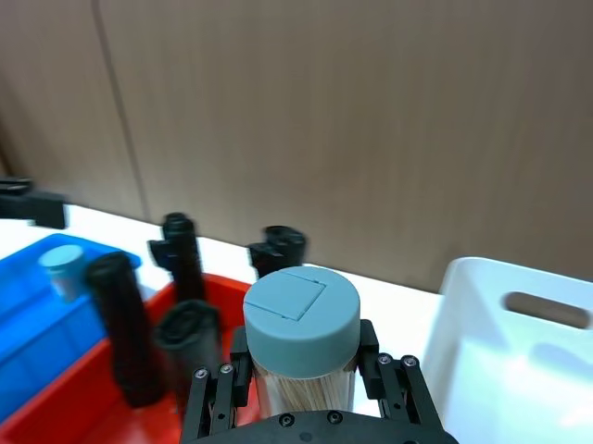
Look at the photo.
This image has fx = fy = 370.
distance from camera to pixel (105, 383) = 36 cm
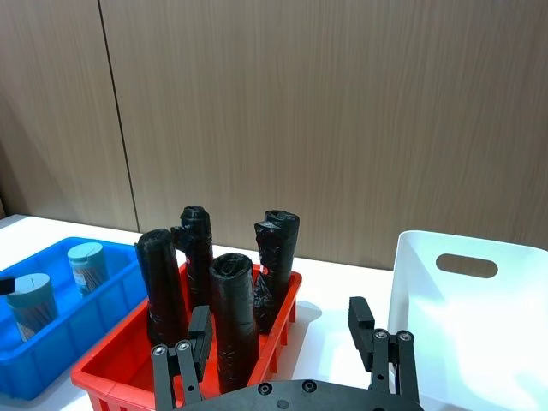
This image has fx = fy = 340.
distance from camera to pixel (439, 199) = 54 cm
